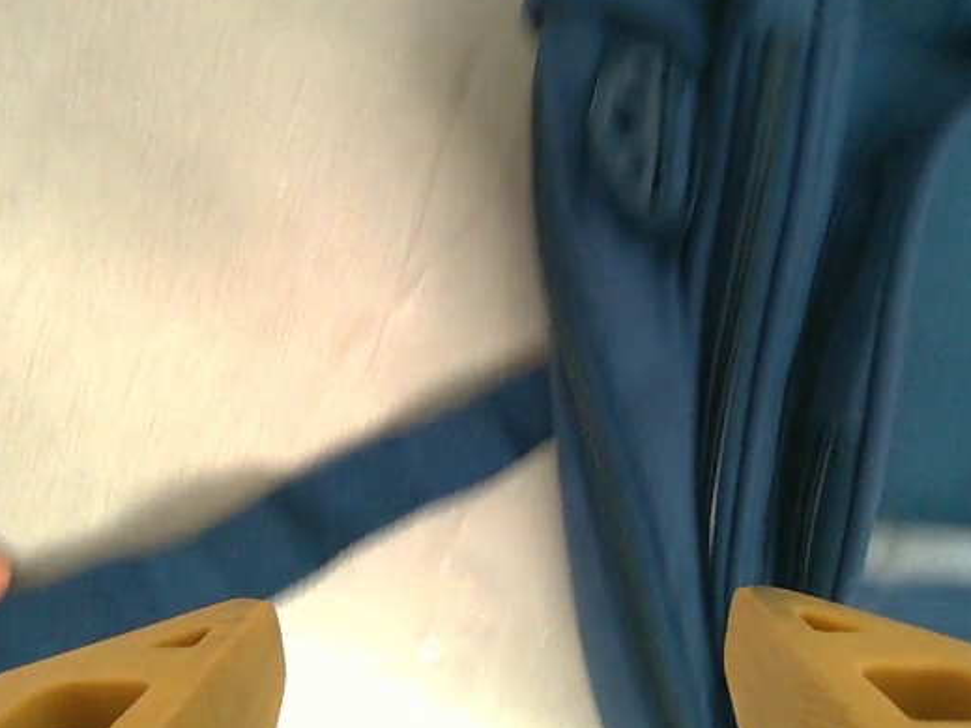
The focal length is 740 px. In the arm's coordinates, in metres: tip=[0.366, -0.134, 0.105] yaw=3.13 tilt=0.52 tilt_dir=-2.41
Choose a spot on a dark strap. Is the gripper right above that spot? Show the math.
Dark strap: at (332, 495)
Spot straight below the gripper: (359, 467)
Gap right in the picture ≈ -0.006 m
Gap up in the picture ≈ -0.006 m
Picture right, in the arm's axes = (cos(yaw), sin(yaw)) = (cos(3.13), sin(3.13)) = (-1.000, 0.012)
Picture up, in the arm's axes = (-sin(yaw), cos(yaw)) = (-0.012, -1.000)
Move = gap right × picture right + gap up × picture up = -0.006 × (-1.000, 0.012) + (-0.006) × (-0.012, -1.000) = (0.006, 0.006) m
New position = tip + move = (0.366, -0.134) + (0.006, 0.006) = (0.372, -0.128) m
Distance to move = √(0.006² + 0.006²) = 0.008 m
Lined up (within 0.02 m)? 0.008 < 0.02, so yes
